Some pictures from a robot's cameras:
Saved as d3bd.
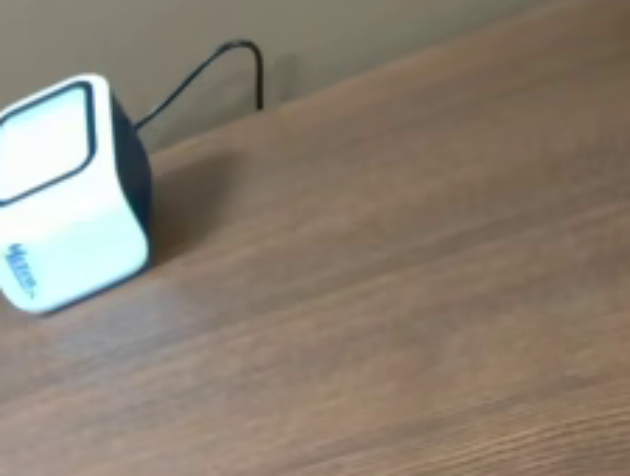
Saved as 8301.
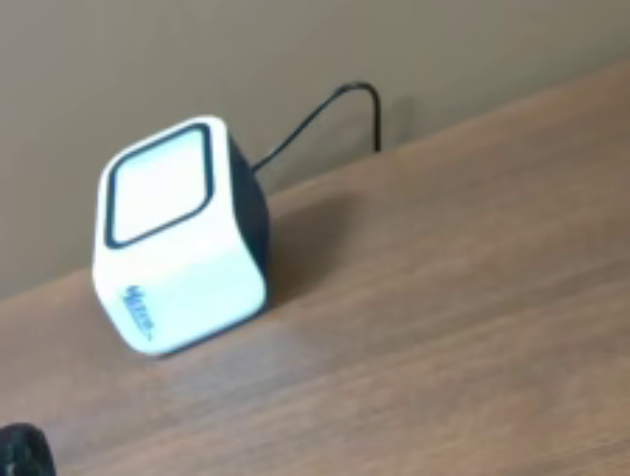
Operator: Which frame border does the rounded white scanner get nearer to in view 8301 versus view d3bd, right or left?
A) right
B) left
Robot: A
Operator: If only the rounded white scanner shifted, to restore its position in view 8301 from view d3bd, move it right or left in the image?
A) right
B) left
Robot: A
